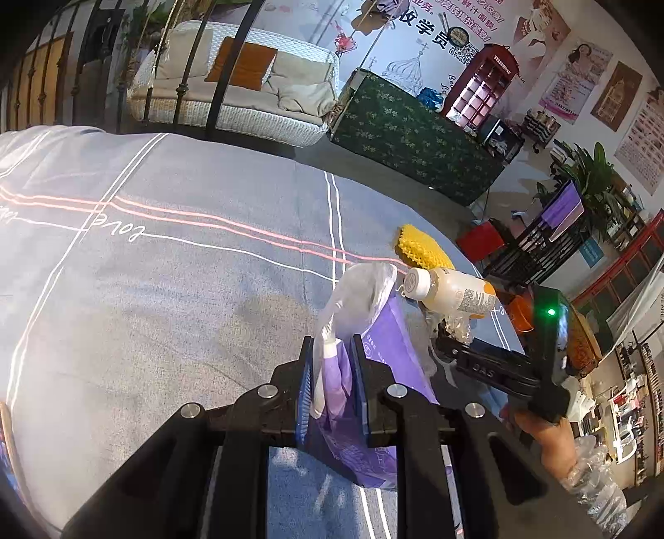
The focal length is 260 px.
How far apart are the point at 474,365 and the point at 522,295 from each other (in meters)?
2.132

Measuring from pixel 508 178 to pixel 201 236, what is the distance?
3.200 m

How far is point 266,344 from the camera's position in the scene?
20.6cm

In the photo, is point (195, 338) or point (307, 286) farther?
point (307, 286)

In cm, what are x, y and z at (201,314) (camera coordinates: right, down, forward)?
(-11.2, 3.0, 19.2)

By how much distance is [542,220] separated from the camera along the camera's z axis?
117.4 centimetres

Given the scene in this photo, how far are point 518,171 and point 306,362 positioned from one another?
322.8 centimetres

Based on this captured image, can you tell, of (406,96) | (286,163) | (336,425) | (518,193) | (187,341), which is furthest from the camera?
(518,193)

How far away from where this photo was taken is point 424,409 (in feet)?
0.219

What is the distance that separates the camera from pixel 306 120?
1.082 m

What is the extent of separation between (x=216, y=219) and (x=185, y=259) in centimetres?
7.0

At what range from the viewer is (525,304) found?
62.57 inches

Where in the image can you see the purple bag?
[388,365]

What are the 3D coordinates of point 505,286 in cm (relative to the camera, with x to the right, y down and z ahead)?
(146.1, 5.9, 182.7)

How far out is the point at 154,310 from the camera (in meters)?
0.172

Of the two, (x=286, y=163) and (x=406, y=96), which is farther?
(x=406, y=96)

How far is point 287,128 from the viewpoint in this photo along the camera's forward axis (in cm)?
107.3

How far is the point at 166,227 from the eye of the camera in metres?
0.227
